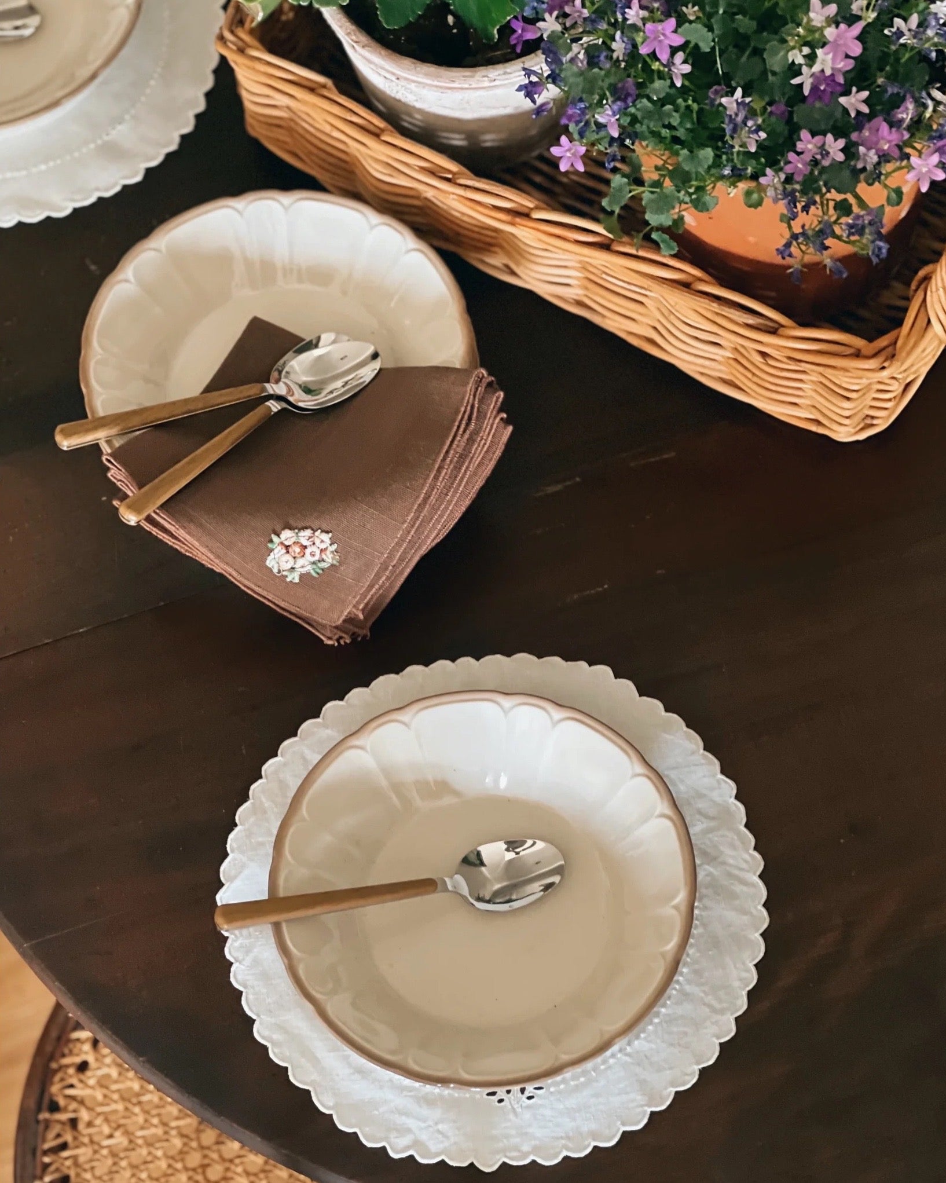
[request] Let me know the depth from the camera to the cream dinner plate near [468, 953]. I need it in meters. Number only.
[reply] 0.951
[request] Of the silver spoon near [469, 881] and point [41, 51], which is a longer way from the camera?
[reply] point [41, 51]
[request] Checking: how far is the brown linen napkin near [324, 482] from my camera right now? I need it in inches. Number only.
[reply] 38.9
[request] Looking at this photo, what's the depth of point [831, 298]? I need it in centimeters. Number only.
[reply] 103.0
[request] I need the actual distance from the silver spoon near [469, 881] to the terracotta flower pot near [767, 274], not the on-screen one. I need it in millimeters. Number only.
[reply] 396
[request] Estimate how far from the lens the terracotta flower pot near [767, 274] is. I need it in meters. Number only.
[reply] 1.009
